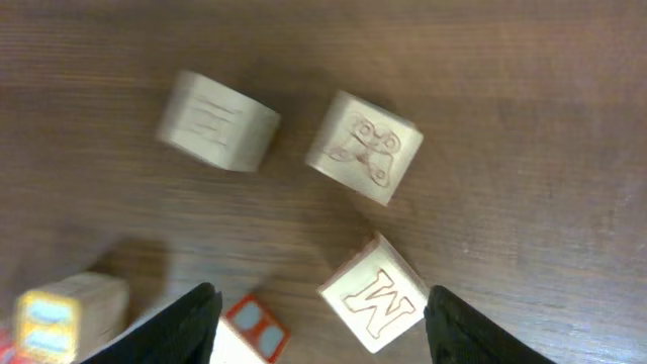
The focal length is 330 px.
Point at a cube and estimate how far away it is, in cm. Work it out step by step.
Location: (218, 125)
Edges: (200, 158), (233, 90)
Apparent size = √((233 - 200)² + (158 - 90)²) = 76 px
Physical size ≈ 2.9 cm
Depth = focal length × physical size / apparent size = 330 × 2.9 / 76 = 12.6 cm
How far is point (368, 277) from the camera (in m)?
0.113
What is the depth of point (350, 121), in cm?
11.1
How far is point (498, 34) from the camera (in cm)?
13.1
